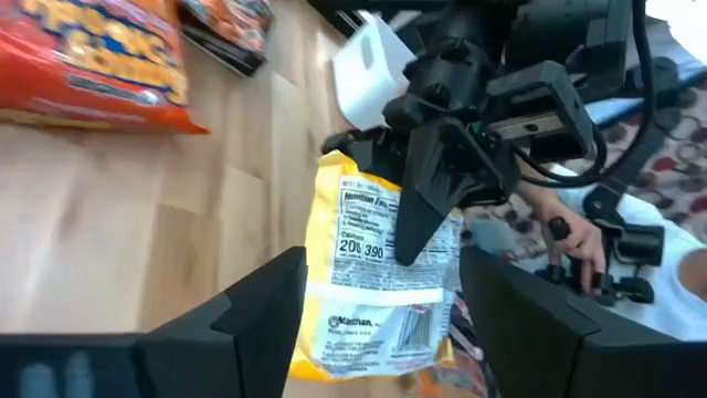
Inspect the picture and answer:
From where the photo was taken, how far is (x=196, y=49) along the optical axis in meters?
0.298

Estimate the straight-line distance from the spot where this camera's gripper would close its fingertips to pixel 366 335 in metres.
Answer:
0.088

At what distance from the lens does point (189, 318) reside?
0.062 m

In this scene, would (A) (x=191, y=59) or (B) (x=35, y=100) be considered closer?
(B) (x=35, y=100)

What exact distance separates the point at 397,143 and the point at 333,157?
0.071 m

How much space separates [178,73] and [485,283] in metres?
0.230

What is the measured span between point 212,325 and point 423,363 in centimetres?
17.4

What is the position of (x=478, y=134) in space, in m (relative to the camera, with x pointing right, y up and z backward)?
(0.067, 0.037, -0.196)

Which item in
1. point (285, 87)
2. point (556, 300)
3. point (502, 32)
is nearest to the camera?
point (556, 300)

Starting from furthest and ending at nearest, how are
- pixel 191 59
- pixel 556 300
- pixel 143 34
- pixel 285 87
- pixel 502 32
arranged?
1. pixel 285 87
2. pixel 191 59
3. pixel 502 32
4. pixel 143 34
5. pixel 556 300

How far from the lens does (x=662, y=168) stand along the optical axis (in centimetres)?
203.1

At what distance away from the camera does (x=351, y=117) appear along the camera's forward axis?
459mm

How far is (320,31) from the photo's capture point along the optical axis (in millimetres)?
513

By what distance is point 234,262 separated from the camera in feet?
0.800

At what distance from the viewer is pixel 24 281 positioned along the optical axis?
0.511ft

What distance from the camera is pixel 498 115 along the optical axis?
0.623 feet

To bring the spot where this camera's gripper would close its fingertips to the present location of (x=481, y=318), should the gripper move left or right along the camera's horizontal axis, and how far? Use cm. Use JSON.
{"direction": "right", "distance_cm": 2.2}

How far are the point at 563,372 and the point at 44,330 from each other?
19.7 cm

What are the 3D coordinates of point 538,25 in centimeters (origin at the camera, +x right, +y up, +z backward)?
(11.3, 10.9, -21.9)

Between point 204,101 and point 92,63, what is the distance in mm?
99

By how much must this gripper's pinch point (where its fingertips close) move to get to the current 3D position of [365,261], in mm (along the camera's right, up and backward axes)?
(-5, -11, -73)

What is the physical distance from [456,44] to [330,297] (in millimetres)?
171

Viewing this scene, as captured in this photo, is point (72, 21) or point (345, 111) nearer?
point (72, 21)

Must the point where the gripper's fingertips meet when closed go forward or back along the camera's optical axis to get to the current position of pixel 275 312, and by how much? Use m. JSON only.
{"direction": "back", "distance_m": 0.035}

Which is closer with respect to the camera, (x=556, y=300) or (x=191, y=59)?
(x=556, y=300)

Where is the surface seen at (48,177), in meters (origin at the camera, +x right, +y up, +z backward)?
(-0.155, 0.012, -0.179)

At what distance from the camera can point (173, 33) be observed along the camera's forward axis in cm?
24.0
